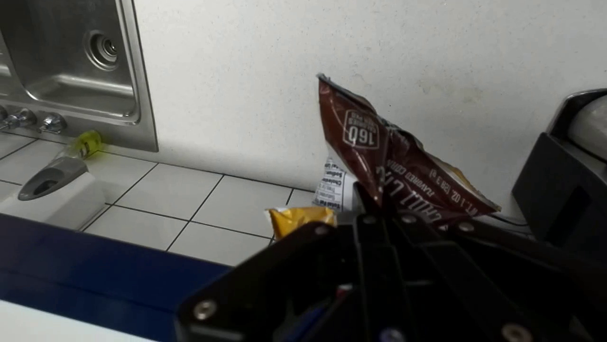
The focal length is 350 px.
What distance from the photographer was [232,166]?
0.966 meters

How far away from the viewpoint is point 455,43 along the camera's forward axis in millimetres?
688

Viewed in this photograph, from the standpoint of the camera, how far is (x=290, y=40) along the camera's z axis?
0.750 m

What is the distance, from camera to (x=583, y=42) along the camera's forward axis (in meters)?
0.643

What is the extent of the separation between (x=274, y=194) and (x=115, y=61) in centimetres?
55.2

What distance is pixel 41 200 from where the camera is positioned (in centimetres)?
70.4

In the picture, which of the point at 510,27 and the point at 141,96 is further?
the point at 141,96

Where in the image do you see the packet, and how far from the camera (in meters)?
(355, 128), 0.154 meters

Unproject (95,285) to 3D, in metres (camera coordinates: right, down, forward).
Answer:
(-0.161, 0.090, 0.264)

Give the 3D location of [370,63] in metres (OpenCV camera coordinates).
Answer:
(0.136, -0.221, 0.742)

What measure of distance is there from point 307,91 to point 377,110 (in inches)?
6.59

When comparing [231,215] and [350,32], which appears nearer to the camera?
[350,32]

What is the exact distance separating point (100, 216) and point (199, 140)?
29.9cm

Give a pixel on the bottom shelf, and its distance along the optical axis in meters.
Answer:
[33, 327], 0.257 meters

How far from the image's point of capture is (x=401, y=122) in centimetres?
79.7

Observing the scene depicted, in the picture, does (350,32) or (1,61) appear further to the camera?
(1,61)

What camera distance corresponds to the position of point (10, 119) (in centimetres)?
99.3

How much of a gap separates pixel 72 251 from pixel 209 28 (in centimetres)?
61.6

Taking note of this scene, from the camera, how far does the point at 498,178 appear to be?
32.43 inches
